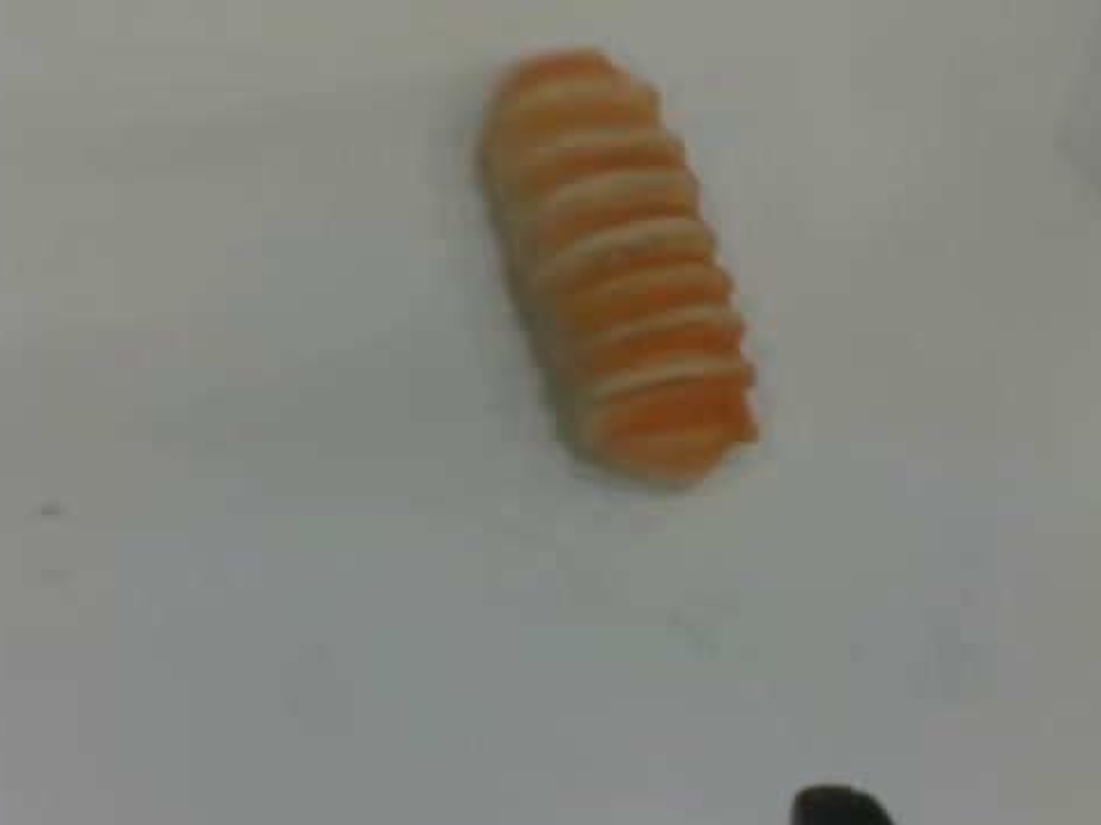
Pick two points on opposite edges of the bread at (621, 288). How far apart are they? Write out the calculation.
True span ≈ 13.4 cm
Opposite edges: (542, 56), (688, 484)
Apparent span = sqrt((688 - 542)^2 + (484 - 56)^2) = 452 px
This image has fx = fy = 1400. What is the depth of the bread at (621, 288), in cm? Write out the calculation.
Distance = focal length * true span / apparent span = 1400 * 13.4 / 452 = 41.5 cm
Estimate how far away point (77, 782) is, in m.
0.379
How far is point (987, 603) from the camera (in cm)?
42.5
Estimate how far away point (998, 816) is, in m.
0.403
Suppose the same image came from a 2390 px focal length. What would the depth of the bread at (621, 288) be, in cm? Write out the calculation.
Distance = focal length * true span / apparent span = 2390 * 13.4 / 452 = 70.9 cm
